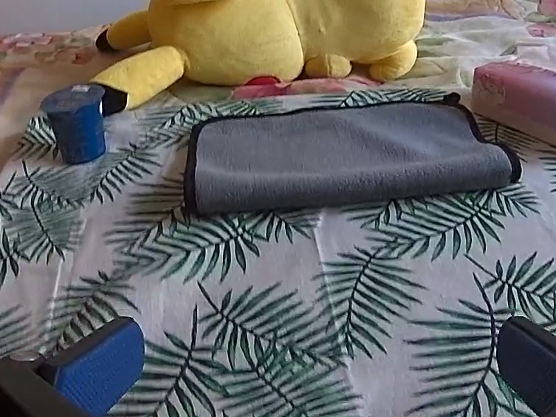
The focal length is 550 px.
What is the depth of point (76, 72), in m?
0.76
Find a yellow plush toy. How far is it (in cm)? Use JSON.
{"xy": [251, 1], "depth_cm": 65.4}
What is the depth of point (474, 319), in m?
0.34
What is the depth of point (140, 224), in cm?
42.8
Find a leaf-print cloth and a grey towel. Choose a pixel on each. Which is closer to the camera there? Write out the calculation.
Leaf-print cloth: pixel (317, 341), depth ≈ 33.0 cm
Grey towel: pixel (386, 151), depth ≈ 50.1 cm
Depths: 33.0 < 50.1
Closer: leaf-print cloth
